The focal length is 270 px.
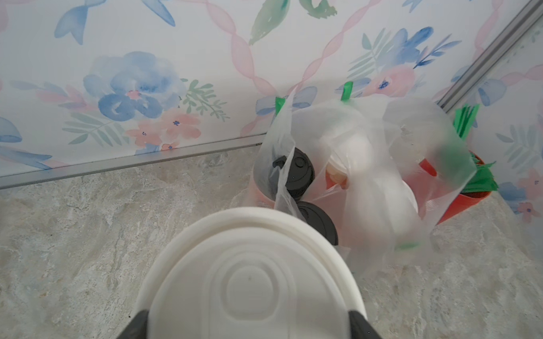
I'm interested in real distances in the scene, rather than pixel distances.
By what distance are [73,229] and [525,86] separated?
0.98 m

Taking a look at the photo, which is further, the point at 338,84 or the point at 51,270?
the point at 338,84

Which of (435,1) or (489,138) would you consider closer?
(435,1)

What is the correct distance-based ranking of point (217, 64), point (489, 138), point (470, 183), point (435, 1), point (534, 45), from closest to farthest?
point (470, 183) → point (217, 64) → point (435, 1) → point (534, 45) → point (489, 138)

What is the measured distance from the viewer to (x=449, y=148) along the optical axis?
1.109ft

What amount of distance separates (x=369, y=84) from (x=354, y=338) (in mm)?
641

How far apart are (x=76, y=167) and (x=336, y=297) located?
59.0cm

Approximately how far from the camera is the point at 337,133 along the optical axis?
1.156 ft

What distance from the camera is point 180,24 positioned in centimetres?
38.3

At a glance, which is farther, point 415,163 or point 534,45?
point 534,45

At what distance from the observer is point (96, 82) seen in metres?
0.41

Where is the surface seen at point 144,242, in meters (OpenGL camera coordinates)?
(-0.226, -0.121, -0.461)

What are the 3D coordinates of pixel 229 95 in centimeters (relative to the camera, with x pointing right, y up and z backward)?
(-8.4, 13.7, -52.5)

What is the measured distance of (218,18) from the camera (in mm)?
395

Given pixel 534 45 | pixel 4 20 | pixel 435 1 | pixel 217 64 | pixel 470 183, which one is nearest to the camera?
pixel 4 20

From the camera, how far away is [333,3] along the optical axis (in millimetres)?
445

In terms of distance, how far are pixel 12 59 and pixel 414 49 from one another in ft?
2.34

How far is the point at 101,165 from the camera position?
524 millimetres

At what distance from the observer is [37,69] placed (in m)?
0.36

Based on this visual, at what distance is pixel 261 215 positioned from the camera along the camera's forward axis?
0.344ft

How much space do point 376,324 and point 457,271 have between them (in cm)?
20.9

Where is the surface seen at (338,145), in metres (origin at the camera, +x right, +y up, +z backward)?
(0.083, 0.028, -0.342)

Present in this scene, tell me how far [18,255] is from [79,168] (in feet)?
0.56
